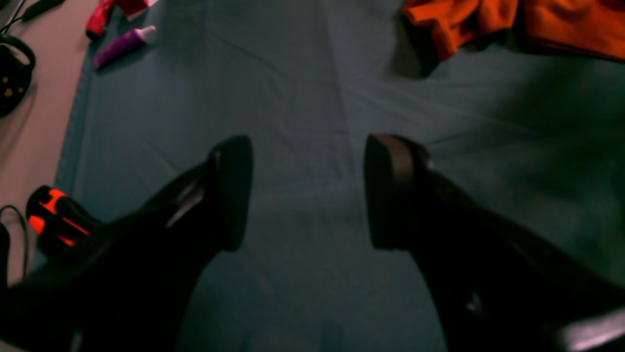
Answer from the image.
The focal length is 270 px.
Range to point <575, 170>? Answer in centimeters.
It's roughly 18.1 centimeters from the lens.
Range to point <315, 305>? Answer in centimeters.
It's roughly 18.8 centimeters from the lens.
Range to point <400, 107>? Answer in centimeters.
It's roughly 22.5 centimeters from the lens.
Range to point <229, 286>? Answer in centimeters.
It's roughly 20.4 centimeters from the lens.
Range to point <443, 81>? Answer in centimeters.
It's roughly 22.4 centimeters from the lens.
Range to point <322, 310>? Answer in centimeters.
It's roughly 18.6 centimeters from the lens.
